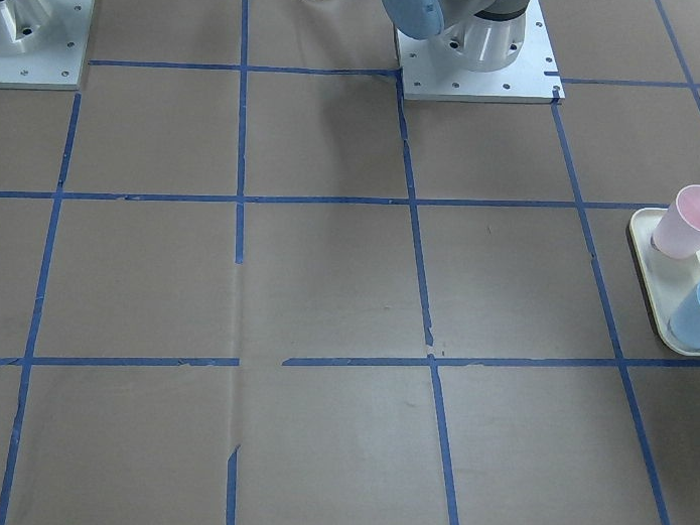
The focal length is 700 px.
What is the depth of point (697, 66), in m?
1.146
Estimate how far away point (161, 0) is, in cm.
115.4
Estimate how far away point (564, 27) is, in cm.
116.7
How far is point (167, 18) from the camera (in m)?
1.141
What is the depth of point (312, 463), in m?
0.797
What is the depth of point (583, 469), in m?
0.805
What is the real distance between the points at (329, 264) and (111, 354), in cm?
29.8
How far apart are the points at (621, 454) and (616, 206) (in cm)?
35.5
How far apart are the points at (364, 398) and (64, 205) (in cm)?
47.5
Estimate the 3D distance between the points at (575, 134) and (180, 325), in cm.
65.0
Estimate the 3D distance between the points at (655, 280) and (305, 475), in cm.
53.5
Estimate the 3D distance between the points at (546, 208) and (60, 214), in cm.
67.0
